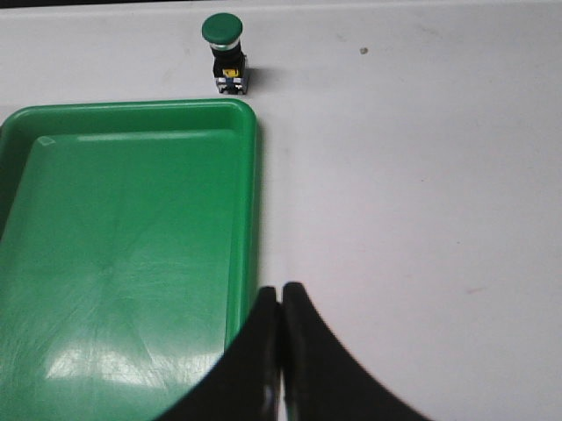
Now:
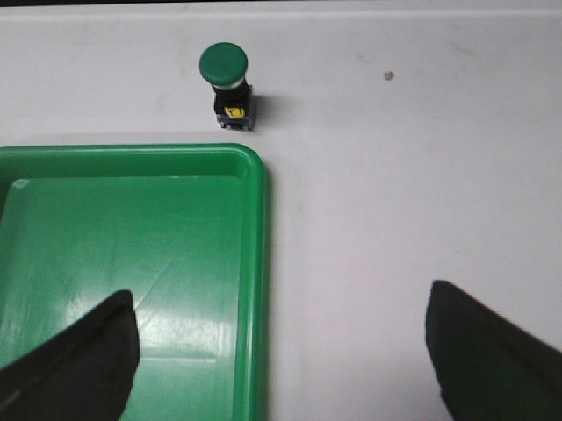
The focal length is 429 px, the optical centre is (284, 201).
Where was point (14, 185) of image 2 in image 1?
[38, 142]
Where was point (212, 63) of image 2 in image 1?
[212, 27]
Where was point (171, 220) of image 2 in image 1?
[174, 166]
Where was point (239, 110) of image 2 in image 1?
[234, 71]
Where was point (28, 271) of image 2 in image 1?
[46, 209]
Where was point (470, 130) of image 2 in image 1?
[434, 90]
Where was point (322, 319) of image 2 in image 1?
[306, 240]
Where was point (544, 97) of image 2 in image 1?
[497, 63]
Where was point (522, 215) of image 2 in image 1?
[481, 154]
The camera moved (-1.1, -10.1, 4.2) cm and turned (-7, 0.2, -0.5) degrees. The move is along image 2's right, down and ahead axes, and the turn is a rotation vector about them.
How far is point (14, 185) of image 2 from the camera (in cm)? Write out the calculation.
In image 1: (38, 142)
Lens distortion: small
Corrected for the turn = (38, 142) rotated by (7, -0.2, 0.5) degrees = (31, 85)
Shift in y = 85 − 185 = -100 px
Pixels from centre = 85 − 201 = -116 px
Depth = (focal length × move down − pixels from centre × move ahead) / shift = (429 × (-10.1) − (-116) × 4.2) / (-100) = (-4332.9 − (-487.2)) / (-100) = -3845.7 / (-100) = 38.5 cm
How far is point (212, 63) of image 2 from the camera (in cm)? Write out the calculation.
In image 1: (212, 27)
Lens distortion: small
Corrected for the turn = (212, 27) rotated by (7, -0.2, 0.5) degrees = (208, -38)
Shift in y = -38 − 63 = -101 px
Pixels from centre = -38 − 201 = -239 px
Depth = (focal length × move down − pixels from centre × move ahead) / shift = (429 × (-10.1) − (-239) × 4.2) / (-101) = (-4332.9 − (-1003.8)) / (-101) = -3329.1 / (-101) = 33.0 cm
